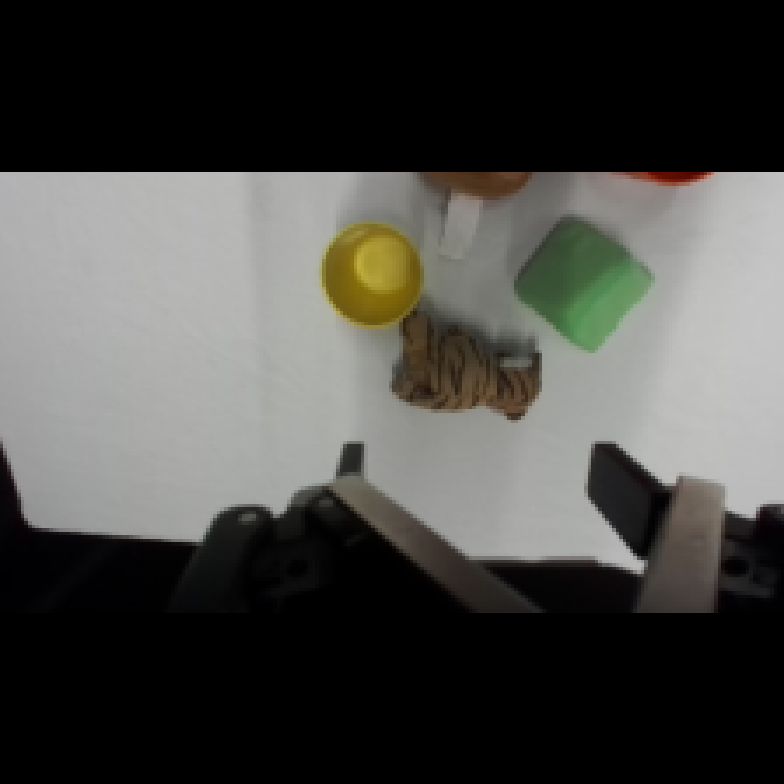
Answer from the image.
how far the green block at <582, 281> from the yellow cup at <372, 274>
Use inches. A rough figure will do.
Roughly 7 in.

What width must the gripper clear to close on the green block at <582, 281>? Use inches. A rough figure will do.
My estimate is 3 in.

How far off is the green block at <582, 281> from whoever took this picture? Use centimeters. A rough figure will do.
The depth is 34 cm.

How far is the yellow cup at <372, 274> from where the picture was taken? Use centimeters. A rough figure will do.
39 cm from the camera.

